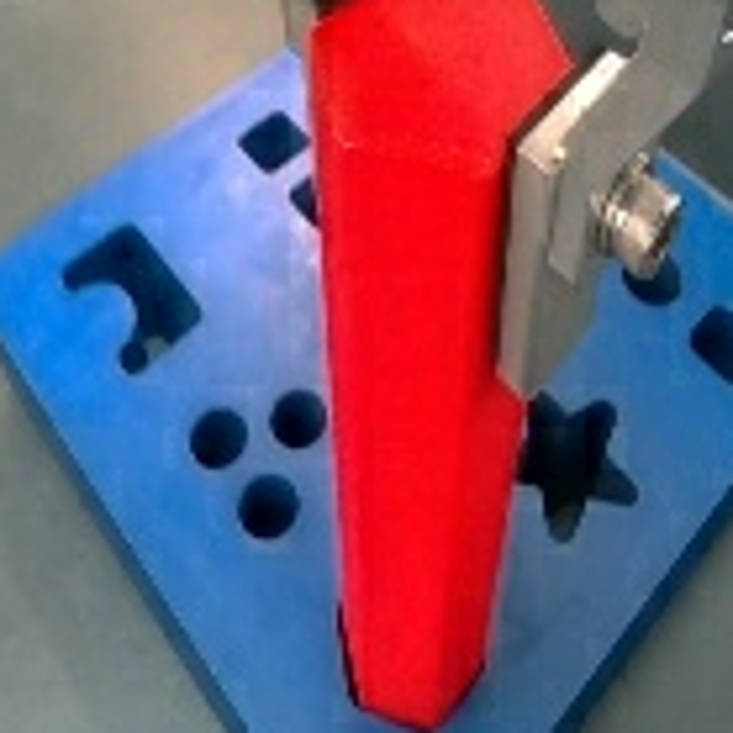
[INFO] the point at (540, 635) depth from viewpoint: 23.3 cm
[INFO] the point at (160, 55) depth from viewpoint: 44.1 cm
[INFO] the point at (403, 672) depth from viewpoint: 19.1 cm
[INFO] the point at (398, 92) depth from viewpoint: 11.8 cm
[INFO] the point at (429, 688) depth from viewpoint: 19.3 cm
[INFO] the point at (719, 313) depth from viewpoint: 29.2 cm
